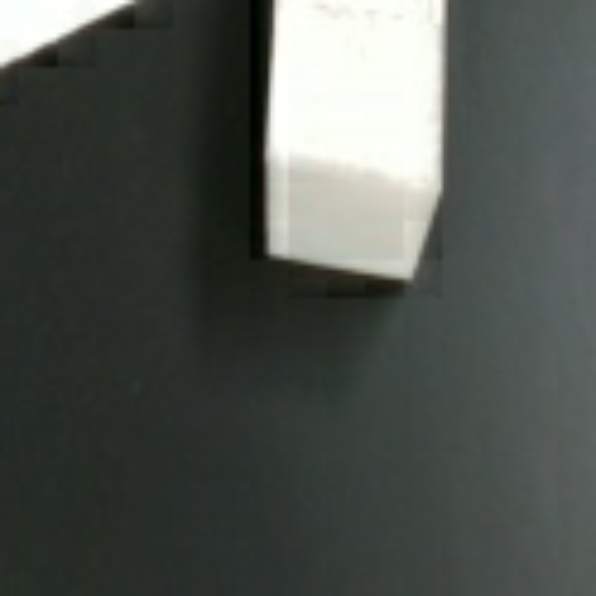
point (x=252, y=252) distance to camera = 15.9 cm
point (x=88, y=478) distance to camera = 15.0 cm
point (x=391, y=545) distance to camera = 14.9 cm
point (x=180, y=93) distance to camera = 16.4 cm
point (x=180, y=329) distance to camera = 15.6 cm
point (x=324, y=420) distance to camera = 15.3 cm
